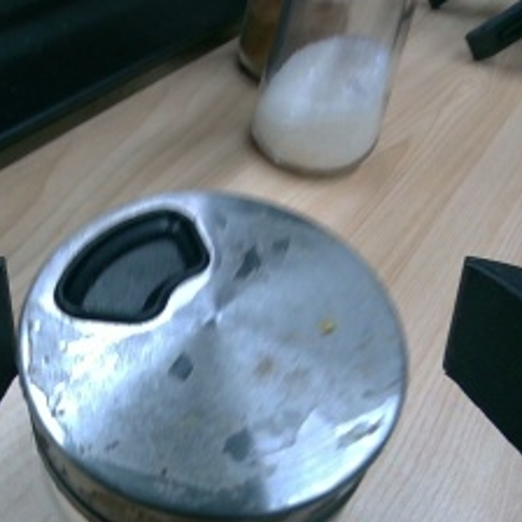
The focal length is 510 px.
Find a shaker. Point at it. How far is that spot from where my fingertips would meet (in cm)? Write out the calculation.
Where the fingertips would meet: at (234, 313), depth ≈ 11.4 cm
Shaker: at (341, 36), depth ≈ 22.3 cm
Forward = object depth - fingertip depth = 22.3 - 11.4 = 10.9 cm
Right of the fingertips ≈ 5.7 cm
Down from the fingertips ≈ -11.6 cm
Total distance = sqrt(forward^2 + right^2 + down^2) = sqrt(10.9^2 + 5.7^2 + (-11.6)^2) = 16.9 cm
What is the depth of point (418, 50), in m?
0.364
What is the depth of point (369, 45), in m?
0.221
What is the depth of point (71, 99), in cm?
27.6
